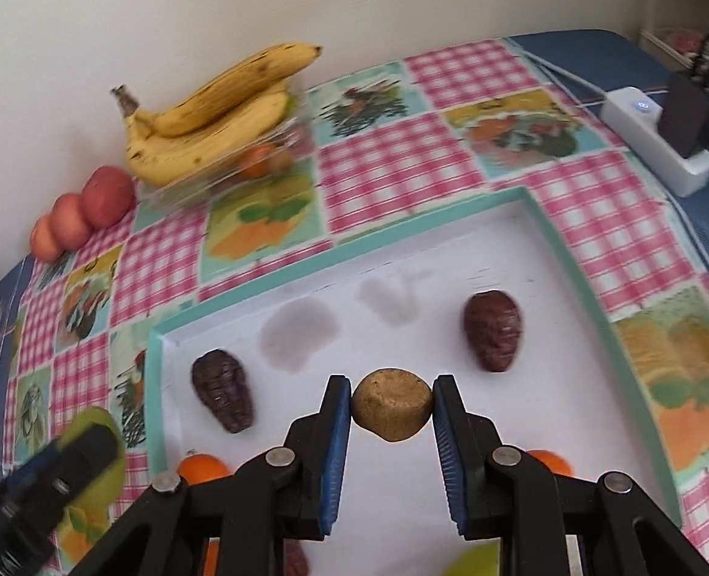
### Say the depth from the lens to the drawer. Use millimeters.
not in the image

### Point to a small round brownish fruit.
(392, 404)

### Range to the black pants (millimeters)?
no black pants visible

